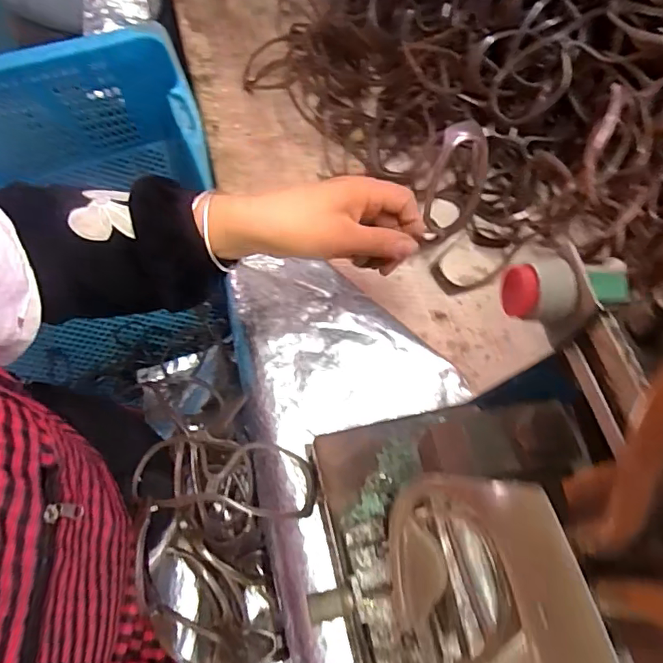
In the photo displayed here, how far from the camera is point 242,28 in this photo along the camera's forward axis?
0.646 metres

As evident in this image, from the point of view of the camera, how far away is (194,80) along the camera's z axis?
1.997 feet

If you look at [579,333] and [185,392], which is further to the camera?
[185,392]

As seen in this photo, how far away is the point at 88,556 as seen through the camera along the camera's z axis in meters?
0.308

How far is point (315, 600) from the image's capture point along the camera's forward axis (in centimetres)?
29.6

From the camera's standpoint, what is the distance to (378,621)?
0.302m

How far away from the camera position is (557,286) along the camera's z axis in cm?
17.7

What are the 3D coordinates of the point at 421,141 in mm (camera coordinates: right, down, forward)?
(97, -207, 551)

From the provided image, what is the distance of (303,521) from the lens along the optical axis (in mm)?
391

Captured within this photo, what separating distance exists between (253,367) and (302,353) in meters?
0.047

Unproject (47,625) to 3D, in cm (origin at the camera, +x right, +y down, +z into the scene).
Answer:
(-14.3, 14.8, 25.6)

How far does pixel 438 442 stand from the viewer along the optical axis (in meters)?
0.248

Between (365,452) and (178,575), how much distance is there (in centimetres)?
19.7

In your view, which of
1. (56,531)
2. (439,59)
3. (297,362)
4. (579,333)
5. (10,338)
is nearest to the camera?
(579,333)

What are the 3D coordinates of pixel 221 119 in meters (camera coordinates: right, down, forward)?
(-0.128, -0.246, 0.590)

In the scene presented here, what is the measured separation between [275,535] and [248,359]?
15.4cm

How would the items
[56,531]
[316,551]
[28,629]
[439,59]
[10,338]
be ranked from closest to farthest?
[28,629], [56,531], [10,338], [316,551], [439,59]

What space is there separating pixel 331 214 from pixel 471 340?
7.96 inches

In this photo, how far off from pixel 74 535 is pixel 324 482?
162 millimetres

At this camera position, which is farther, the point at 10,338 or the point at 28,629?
the point at 10,338

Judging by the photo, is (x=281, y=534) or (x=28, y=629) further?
(x=281, y=534)

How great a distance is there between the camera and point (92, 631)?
0.297 m

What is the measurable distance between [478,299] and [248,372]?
23.2 centimetres
